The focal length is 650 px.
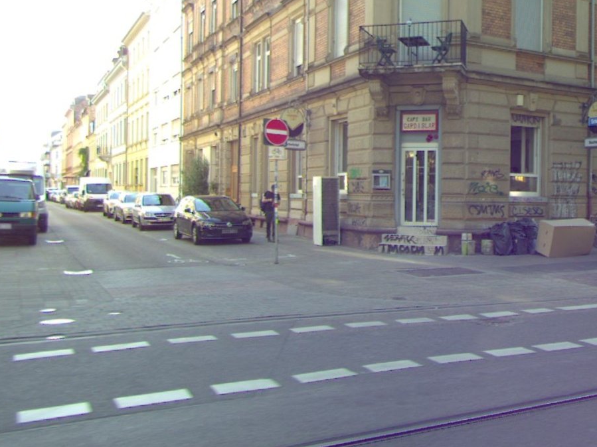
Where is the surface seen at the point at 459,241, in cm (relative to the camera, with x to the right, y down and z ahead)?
(420, 44, 1667)

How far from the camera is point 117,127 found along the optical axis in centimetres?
6522

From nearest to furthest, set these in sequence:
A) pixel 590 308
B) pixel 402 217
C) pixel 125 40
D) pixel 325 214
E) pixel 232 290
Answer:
pixel 590 308
pixel 232 290
pixel 402 217
pixel 325 214
pixel 125 40

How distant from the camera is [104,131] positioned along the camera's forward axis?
72.9 m

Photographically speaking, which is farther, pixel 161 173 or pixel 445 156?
pixel 161 173

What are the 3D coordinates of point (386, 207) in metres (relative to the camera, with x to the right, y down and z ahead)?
(2.43, -0.43, 17.79)

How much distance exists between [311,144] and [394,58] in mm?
4908

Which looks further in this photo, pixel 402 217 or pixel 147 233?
pixel 147 233

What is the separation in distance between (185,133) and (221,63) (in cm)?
765

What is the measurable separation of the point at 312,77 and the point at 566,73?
315 inches

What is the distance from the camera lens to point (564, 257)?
578 inches

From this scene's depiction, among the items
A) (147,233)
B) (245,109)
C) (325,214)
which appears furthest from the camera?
(245,109)

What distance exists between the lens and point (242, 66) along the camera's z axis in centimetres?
2894

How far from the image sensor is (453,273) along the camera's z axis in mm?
12161

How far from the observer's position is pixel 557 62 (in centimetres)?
1805

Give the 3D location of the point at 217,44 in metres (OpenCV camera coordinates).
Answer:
(-3.80, -8.27, 31.73)

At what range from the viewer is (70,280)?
39.1 feet

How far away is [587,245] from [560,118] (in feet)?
12.0

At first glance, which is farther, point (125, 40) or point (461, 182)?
point (125, 40)

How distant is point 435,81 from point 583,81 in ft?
15.6

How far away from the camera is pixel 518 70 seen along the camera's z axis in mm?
17500

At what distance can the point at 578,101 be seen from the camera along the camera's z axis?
1835cm

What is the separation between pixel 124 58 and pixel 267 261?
5015cm
